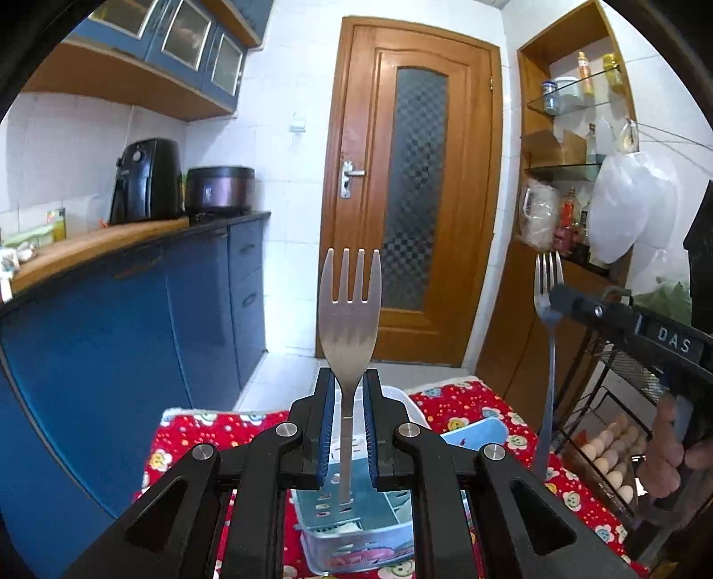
[request] Does the spot at pixel [424, 388] appear deeper in the image than the spot at pixel [159, 357]?
[reply] no
[request] What is the true 3D distance from the spot at pixel [526, 319] to the spot at pixel [275, 106]?
[reply] I'd say 150.6 cm.
[request] What depth would a depth sensor at the camera report for the spot at pixel [373, 455]?
[reply] The depth is 7.2 cm.
[request] Could you figure out which of the spot at pixel [526, 319] and the spot at pixel [313, 432] is farther away?
[reply] Farther: the spot at pixel [526, 319]
[request] Camera-to-spot at pixel [193, 422] range?
[reply] Looks like 33.2 cm.
[request] Estimate the camera's range to the spot at pixel [275, 106].
[reply] About 105.3 cm.
